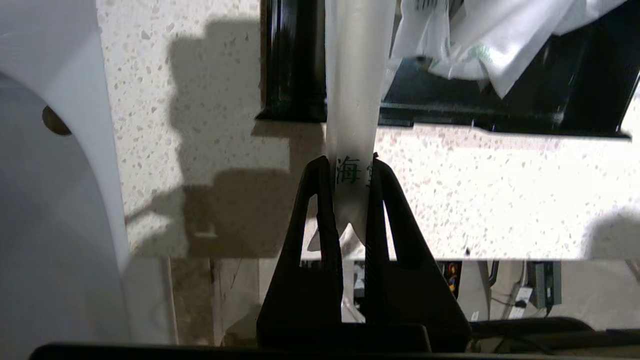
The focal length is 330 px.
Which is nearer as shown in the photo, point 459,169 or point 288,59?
point 288,59

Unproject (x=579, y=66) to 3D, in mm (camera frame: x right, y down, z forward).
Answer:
(171, -77, 211)

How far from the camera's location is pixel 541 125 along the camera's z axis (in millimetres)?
221

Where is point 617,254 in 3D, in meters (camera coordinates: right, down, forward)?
(0.244, 0.059, 0.263)

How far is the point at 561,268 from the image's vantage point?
1181 mm

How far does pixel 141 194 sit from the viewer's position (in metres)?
0.23

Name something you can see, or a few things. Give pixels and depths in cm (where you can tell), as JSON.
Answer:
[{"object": "drawer", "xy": [449, 100], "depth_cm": 22.0}, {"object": "packet", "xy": [356, 100]}]

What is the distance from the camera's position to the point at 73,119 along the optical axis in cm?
41.6

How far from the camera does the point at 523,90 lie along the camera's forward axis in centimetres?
21.8

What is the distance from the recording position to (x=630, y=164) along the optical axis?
24.5 centimetres

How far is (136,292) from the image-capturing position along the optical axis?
529 millimetres

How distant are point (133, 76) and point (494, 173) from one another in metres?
0.26

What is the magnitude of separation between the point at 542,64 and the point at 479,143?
0.06 m

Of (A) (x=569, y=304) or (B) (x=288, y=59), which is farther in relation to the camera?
(A) (x=569, y=304)

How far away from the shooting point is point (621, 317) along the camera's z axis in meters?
1.24

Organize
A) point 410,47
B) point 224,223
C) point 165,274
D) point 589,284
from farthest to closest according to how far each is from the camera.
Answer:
point 589,284, point 165,274, point 224,223, point 410,47
